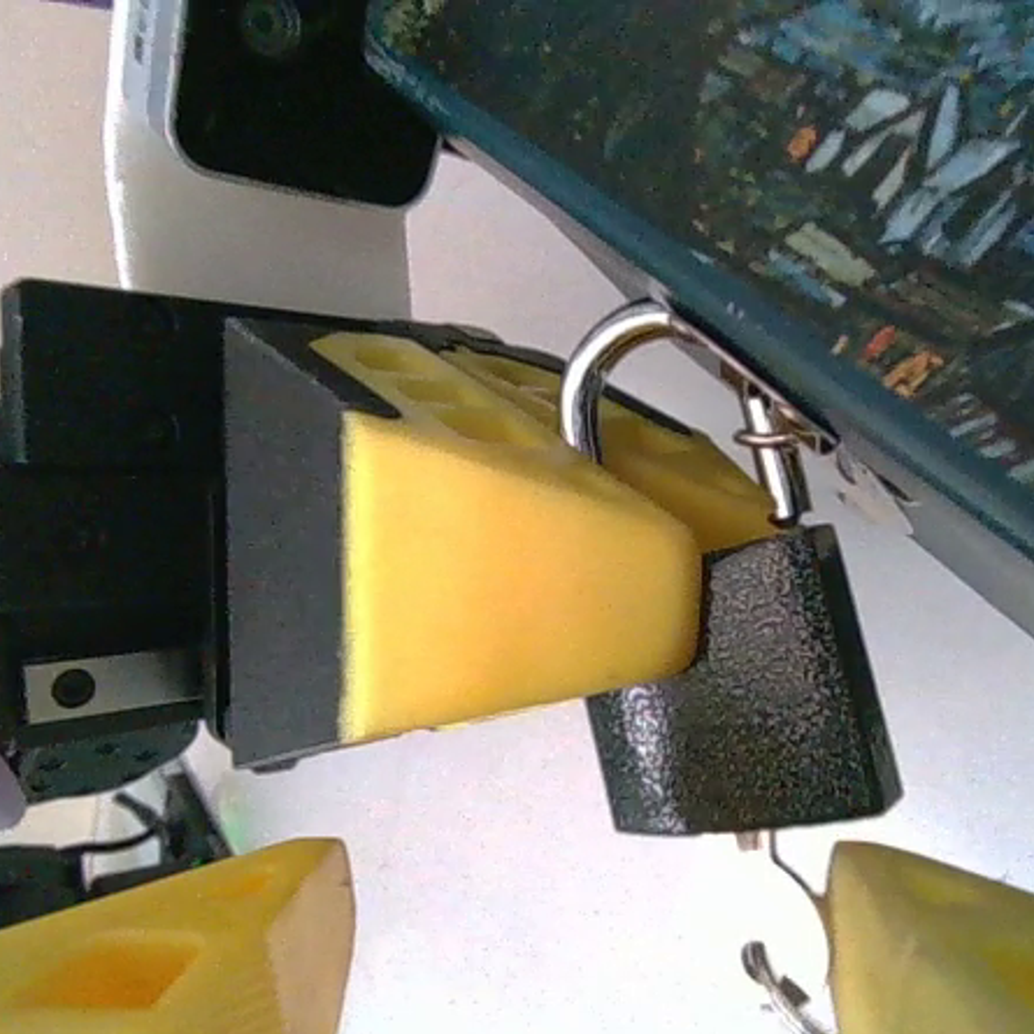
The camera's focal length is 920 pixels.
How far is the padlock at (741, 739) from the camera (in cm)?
9.5
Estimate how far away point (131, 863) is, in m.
0.603
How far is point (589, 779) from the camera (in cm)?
27.2
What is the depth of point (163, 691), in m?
0.141
